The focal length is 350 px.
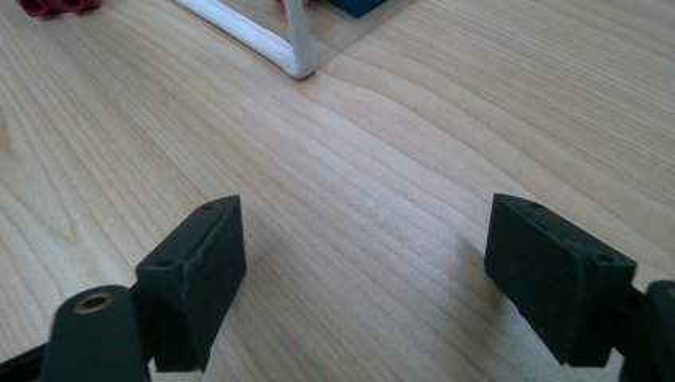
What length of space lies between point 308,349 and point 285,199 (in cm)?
4.6

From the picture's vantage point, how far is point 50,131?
0.13 m

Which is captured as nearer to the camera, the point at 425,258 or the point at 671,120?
the point at 425,258

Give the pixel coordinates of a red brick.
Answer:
(48, 5)

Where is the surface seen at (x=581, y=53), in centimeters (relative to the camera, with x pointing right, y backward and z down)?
(10.7, -15.1, -6.0)

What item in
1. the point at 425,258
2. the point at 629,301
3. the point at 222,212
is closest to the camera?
the point at 629,301

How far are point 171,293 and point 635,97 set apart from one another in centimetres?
17.6

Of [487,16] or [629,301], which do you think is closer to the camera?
[629,301]

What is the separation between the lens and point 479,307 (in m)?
0.10

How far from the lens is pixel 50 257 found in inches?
4.10

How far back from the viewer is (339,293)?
0.10 metres

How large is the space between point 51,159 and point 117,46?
61 mm

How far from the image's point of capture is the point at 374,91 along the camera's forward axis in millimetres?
139

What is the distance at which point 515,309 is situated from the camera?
3.81 inches

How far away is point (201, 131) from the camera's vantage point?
5.07 inches

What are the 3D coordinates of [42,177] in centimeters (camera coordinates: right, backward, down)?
(-10.2, -11.8, -0.5)

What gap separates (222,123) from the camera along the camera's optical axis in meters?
0.13

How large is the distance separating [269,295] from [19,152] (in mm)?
108
